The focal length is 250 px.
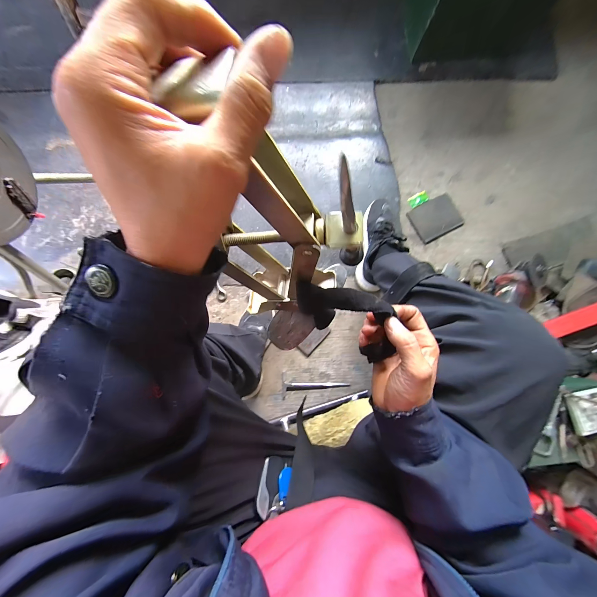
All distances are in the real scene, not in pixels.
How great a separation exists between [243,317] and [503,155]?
90.2cm

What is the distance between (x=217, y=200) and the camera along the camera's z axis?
0.13 m

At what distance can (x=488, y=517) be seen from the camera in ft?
0.78

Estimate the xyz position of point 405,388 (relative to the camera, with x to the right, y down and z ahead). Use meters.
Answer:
(0.109, 0.092, 0.258)

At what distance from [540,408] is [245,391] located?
0.51 m

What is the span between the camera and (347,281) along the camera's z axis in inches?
30.03

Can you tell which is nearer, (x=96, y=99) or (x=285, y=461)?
(x=96, y=99)

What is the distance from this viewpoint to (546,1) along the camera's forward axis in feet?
2.14

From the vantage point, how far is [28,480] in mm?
163

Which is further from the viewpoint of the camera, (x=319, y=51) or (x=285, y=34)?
(x=319, y=51)

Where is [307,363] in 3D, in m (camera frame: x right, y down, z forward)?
(0.026, 0.183, 0.717)

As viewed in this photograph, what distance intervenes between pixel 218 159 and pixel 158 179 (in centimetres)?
2.9

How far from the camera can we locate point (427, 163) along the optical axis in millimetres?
773

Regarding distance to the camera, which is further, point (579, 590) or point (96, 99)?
point (579, 590)

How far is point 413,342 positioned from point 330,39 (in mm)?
979

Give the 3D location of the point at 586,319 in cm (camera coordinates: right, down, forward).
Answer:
(73.1, 5.3, 64.4)

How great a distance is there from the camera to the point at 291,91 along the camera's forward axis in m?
0.75

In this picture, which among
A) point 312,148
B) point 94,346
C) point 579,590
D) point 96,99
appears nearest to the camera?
point 96,99

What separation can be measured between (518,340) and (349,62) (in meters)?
0.88

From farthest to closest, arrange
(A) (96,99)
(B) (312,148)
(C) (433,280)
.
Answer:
(B) (312,148), (C) (433,280), (A) (96,99)

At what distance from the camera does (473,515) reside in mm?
237

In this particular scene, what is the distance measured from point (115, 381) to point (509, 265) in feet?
3.13

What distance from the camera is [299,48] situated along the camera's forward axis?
0.76m
